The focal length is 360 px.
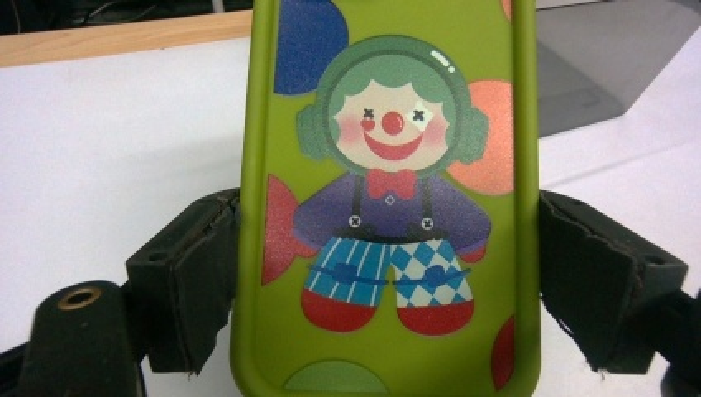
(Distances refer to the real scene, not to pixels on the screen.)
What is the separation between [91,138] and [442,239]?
24.5cm

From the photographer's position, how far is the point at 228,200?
84mm

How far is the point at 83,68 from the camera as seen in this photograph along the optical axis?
10.89 inches

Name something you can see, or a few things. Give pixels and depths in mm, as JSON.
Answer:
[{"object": "phone case", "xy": [389, 205], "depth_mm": 86}]

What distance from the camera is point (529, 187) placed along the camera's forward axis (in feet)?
0.276

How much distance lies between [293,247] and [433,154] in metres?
0.040

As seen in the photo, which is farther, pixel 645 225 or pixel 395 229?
pixel 645 225

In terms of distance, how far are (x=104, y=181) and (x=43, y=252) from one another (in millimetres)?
50

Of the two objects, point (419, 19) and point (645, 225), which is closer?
point (419, 19)

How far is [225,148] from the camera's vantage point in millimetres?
235

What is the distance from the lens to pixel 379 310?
0.284 feet

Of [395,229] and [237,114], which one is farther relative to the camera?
[237,114]

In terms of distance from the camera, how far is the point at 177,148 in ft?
0.760

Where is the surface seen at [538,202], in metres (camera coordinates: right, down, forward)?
(0.044, 0.001, 0.085)

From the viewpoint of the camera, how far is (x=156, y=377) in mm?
146

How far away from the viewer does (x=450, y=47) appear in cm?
8.9

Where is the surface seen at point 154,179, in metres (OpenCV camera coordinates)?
(-0.118, -0.012, 0.215)

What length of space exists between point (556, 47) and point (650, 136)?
146mm
